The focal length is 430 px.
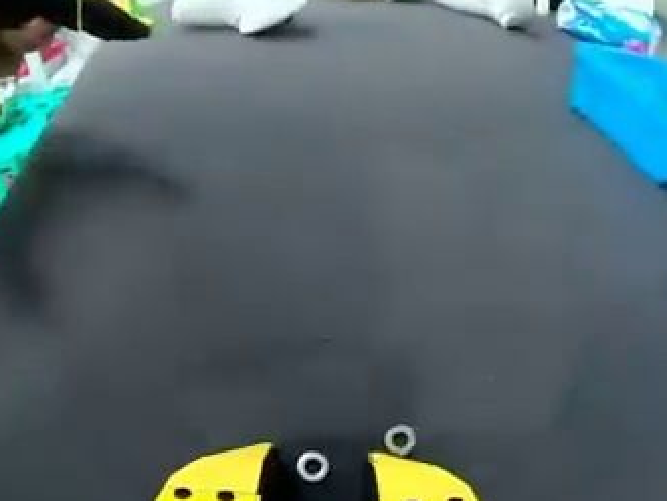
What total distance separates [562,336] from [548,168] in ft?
0.40

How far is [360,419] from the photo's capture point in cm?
12.9

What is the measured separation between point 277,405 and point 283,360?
17 millimetres

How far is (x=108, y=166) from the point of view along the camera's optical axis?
215 millimetres

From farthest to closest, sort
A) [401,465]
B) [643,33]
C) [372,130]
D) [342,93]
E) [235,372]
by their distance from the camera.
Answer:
[643,33], [342,93], [372,130], [235,372], [401,465]

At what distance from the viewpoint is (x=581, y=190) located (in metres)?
0.22

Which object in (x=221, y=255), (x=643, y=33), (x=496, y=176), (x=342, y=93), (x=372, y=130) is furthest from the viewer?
(x=643, y=33)

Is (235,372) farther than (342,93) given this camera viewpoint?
No

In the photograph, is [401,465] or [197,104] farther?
[197,104]

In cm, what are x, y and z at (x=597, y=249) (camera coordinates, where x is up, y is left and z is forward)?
(0.0, -13.3, 18.7)

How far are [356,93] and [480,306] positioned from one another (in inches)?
7.00

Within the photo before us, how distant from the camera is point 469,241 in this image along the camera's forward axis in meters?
0.19

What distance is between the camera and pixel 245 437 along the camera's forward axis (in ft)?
0.40

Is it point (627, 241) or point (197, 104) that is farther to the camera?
point (197, 104)

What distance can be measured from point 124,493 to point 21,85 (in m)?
1.56

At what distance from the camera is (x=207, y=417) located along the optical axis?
127 millimetres

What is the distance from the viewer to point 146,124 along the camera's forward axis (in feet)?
0.81

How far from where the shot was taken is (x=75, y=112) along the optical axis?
262 millimetres

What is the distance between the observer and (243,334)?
0.489ft

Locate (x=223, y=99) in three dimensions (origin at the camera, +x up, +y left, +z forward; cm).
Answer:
(10.0, 7.3, 26.6)

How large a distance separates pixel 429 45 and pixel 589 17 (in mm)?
279

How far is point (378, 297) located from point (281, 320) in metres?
0.04

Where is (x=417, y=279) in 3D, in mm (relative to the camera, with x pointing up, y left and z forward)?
(-12, -34, 170)
